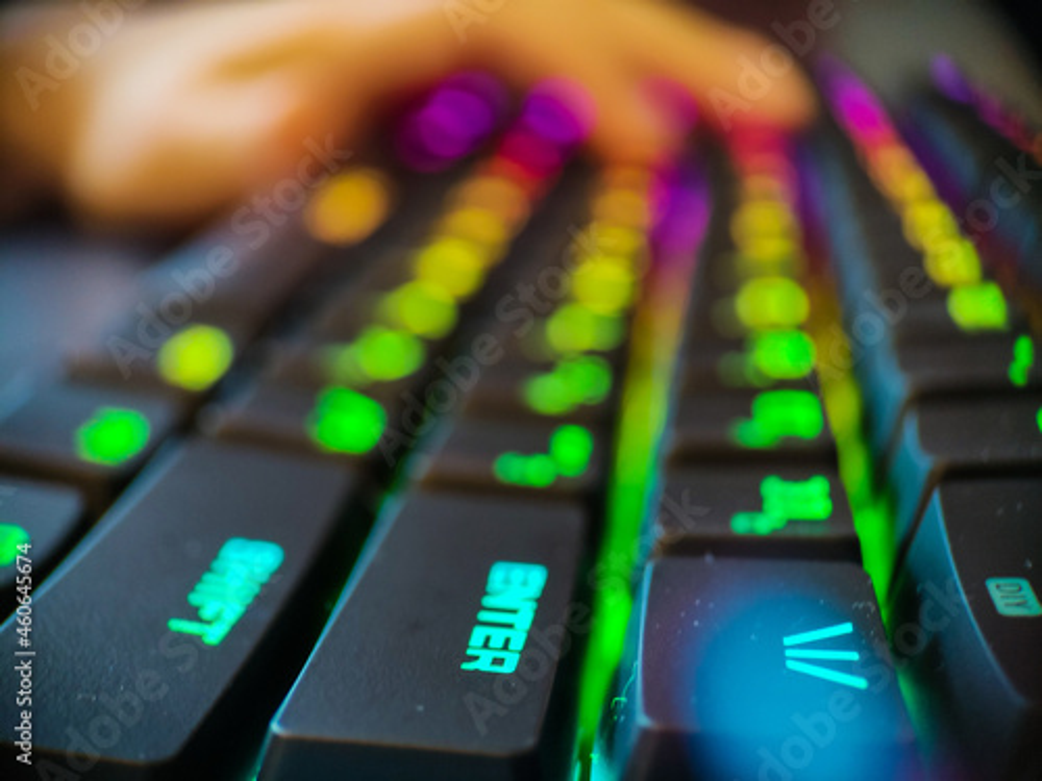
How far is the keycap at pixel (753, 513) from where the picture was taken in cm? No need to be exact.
12 cm
